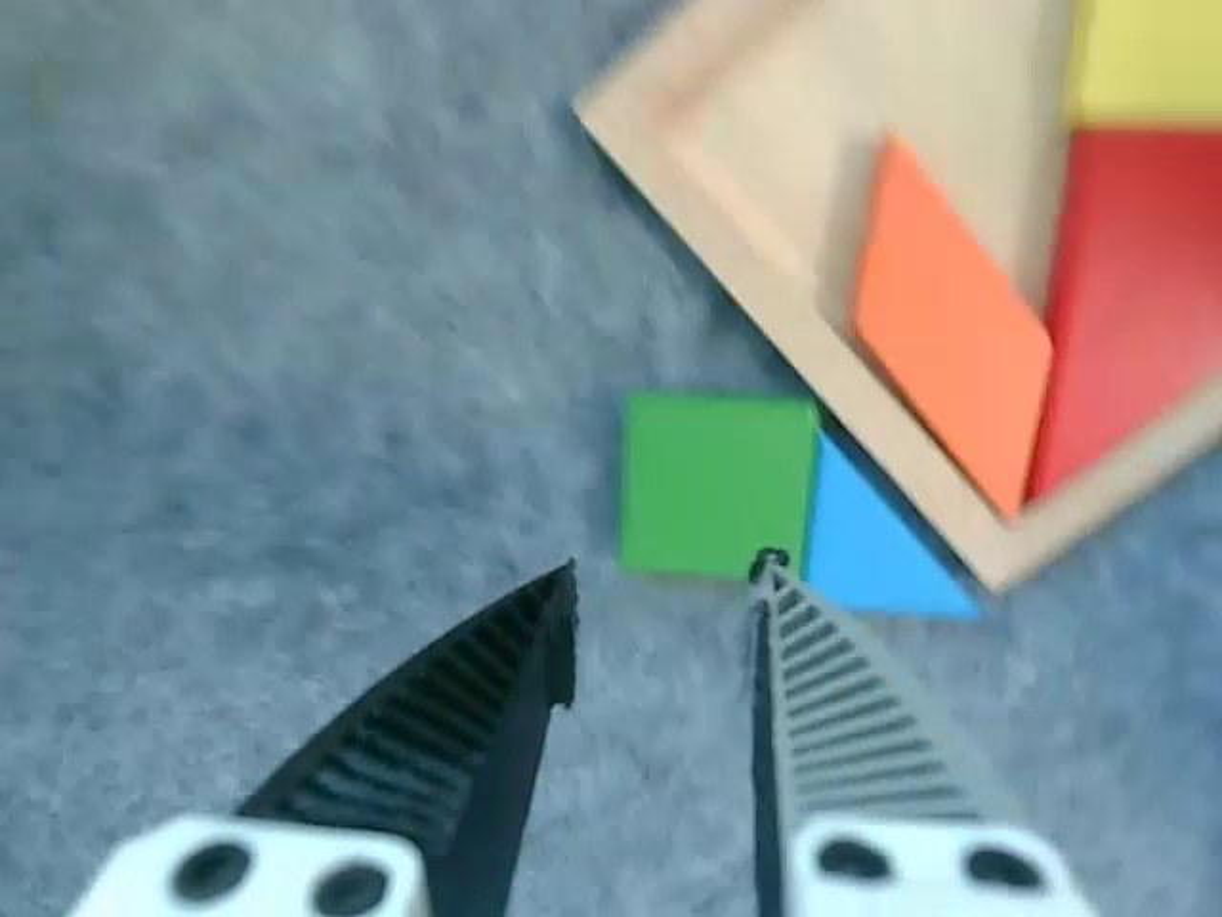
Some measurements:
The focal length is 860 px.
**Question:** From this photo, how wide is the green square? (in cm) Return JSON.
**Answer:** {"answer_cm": 3.5}

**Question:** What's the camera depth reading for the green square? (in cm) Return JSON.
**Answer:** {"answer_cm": 16.4}

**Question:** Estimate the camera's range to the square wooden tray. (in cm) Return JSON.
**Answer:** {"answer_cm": 16.0}

